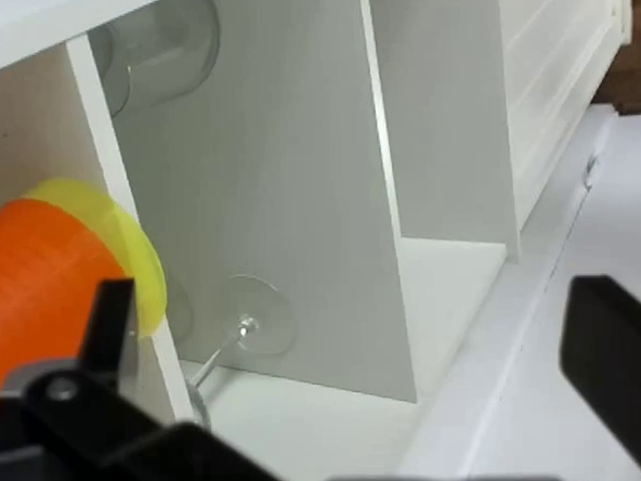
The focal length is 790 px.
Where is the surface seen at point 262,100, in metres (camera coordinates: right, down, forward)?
(-0.041, -0.098, 0.550)

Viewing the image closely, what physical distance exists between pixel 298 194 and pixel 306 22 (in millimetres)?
125

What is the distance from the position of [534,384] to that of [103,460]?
2.132 ft

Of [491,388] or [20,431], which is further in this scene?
[491,388]

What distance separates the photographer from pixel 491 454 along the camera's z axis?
0.626m

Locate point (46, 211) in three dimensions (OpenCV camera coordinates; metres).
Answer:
(-0.100, -0.010, 0.280)

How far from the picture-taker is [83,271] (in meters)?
0.271

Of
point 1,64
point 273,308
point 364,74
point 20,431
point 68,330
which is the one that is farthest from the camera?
point 273,308

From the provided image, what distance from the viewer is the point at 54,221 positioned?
0.906ft

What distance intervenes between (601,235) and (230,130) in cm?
56.8

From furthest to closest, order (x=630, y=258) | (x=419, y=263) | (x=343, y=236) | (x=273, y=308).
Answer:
1. (x=630, y=258)
2. (x=419, y=263)
3. (x=273, y=308)
4. (x=343, y=236)

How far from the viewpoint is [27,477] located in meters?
0.109

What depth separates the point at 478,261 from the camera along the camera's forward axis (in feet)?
2.607

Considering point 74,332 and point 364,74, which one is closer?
point 74,332

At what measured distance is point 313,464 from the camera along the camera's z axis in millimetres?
579

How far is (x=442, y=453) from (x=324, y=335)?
0.120m

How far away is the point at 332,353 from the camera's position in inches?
24.84

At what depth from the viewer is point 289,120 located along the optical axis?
1.800 ft

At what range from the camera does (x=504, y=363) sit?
72.1cm

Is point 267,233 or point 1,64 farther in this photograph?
point 267,233

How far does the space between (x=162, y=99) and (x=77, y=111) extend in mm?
289

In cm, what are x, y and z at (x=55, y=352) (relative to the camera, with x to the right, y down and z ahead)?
(-8.8, 3.8, 25.7)

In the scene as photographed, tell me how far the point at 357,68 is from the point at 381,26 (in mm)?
268
